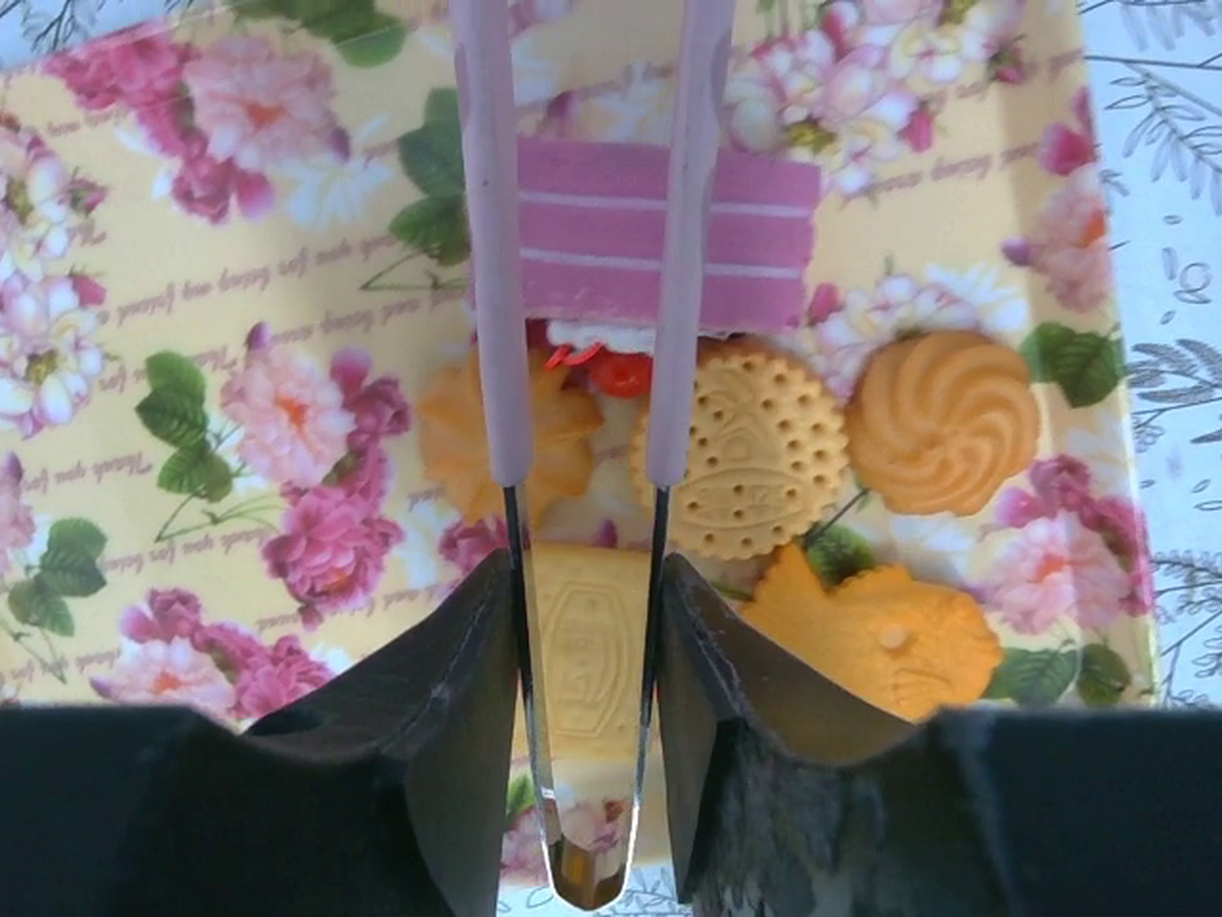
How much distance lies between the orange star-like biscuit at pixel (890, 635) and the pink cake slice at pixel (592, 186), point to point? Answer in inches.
Estimated: 4.6 in.
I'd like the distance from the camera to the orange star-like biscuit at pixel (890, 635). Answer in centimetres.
It's 18.4 cm away.
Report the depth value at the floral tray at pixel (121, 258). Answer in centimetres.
Roughly 18.6 cm from the viewpoint.
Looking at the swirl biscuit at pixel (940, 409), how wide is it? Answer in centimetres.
It measures about 4.0 cm.
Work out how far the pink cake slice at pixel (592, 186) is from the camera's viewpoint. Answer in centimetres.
Estimated at 15.6 cm.
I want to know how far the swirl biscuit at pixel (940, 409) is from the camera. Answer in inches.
6.8 in or so.
